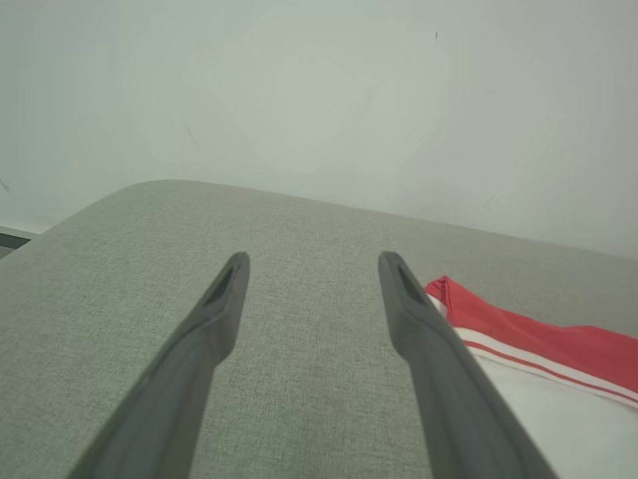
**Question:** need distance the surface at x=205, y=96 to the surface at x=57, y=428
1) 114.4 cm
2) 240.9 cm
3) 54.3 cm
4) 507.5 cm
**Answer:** 3)

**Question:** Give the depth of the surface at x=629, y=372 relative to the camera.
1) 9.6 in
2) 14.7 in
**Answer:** 1)

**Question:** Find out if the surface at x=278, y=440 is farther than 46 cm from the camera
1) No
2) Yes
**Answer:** 1)

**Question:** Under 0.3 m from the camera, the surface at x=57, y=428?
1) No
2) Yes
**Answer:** 2)

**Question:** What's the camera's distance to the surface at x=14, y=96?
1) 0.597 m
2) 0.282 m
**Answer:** 1)

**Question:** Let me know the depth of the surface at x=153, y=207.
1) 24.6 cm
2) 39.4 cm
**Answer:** 2)

